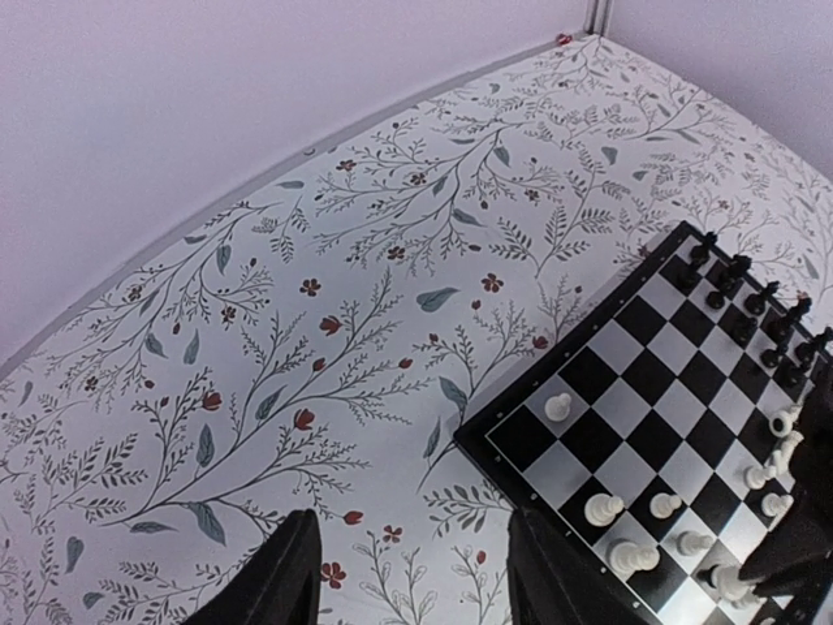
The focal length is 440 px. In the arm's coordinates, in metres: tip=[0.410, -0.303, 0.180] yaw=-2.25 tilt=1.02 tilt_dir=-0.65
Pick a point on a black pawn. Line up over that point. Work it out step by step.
Black pawn: pixel (756, 302)
Where the gripper would land: (427, 549)
Offset right in the picture ~ 0.271 m
Offset up in the picture ~ 0.151 m
Picture right, in the arm's axes = (cos(yaw), sin(yaw)) = (cos(-2.25), sin(-2.25)) = (-0.628, -0.778)
Picture up, in the arm's axes = (-sin(yaw), cos(yaw)) = (0.778, -0.628)
Move = offset right * picture right + offset up * picture up = 0.271 * (-0.628, -0.778) + 0.151 * (0.778, -0.628) = (-0.053, -0.306) m
Goal = tip + move = (0.410, -0.303) + (-0.053, -0.306) = (0.357, -0.609) m
Length of the move = sqrt((-0.053)**2 + (-0.306)**2) = 0.311 m
Lined up to begin with (within 0.02 m)? 0.311 >= 0.02, so no
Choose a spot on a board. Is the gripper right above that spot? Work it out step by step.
Board: pixel (672, 400)
Where the gripper would land: (427, 549)
Offset right in the picture ~ 0.167 m
Offset up in the picture ~ 0.081 m
Picture right, in the arm's axes = (cos(yaw), sin(yaw)) = (cos(-2.25), sin(-2.25)) = (-0.628, -0.778)
Picture up, in the arm's axes = (-sin(yaw), cos(yaw)) = (0.778, -0.628)
Move = offset right * picture right + offset up * picture up = 0.167 * (-0.628, -0.778) + 0.081 * (0.778, -0.628) = (-0.042, -0.181) m
Goal = tip + move = (0.410, -0.303) + (-0.042, -0.181) = (0.368, -0.484) m
Length of the move = sqrt((-0.042)**2 + (-0.181)**2) = 0.186 m
Lined up (within 0.02 m)? 0.186 >= 0.02, so no
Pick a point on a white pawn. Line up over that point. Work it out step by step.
White pawn: pixel (603, 507)
Where the gripper would land: (427, 549)
Offset right in the picture ~ 0.103 m
Offset up in the picture ~ 0.017 m
Picture right, in the arm's axes = (cos(yaw), sin(yaw)) = (cos(-2.25), sin(-2.25)) = (-0.628, -0.778)
Picture up, in the arm's axes = (-sin(yaw), cos(yaw)) = (0.778, -0.628)
Move = offset right * picture right + offset up * picture up = 0.103 * (-0.628, -0.778) + 0.017 * (0.778, -0.628) = (-0.051, -0.091) m
Goal = tip + move = (0.410, -0.303) + (-0.051, -0.091) = (0.359, -0.394) m
Length of the move = sqrt((-0.051)**2 + (-0.091)**2) = 0.104 m
Lined up to begin with (within 0.02 m)? 0.104 >= 0.02, so no
